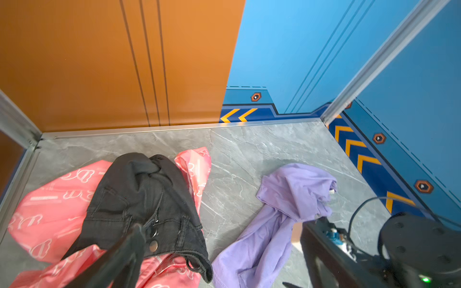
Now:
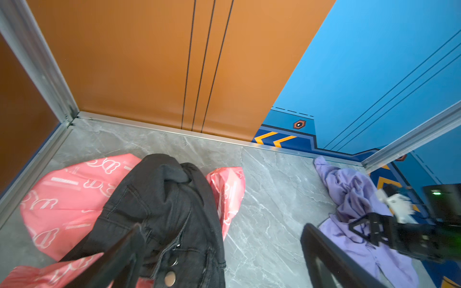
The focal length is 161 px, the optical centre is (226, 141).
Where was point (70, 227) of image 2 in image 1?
[62, 235]
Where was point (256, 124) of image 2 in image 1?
[217, 105]
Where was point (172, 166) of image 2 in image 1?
[140, 160]
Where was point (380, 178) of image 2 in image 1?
[336, 127]
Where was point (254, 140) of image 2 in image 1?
[221, 121]
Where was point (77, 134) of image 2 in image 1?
[46, 155]
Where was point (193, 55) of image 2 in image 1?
[137, 55]
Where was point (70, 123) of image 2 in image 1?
[36, 147]
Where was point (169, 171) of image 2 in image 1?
[138, 165]
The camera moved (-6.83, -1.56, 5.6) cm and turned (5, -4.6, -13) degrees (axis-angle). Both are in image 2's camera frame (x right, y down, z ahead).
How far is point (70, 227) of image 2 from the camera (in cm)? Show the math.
Match in image 1: (62, 235)
Lens distortion: small, but non-square pixels can throw off triangulation
Depth by eye ≈ 31.3 cm
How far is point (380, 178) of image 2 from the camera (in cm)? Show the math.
Match in image 1: (336, 127)
Lens distortion: small
Corrected for the turn = (336, 127) rotated by (-5, 4.6, 13) degrees = (355, 169)
Parallax in x = 355 - 380 = -25 px
Pixels from centre = 355 - 226 = 129 px
Depth = (focal length × move right - pixels from centre × move ahead) / parallax = (161 × (-6.83) - 129 × 5.6) / (-25) = (-1099.63 - 722.4) / (-25) = -1822.03 / (-25) = 72.9 cm
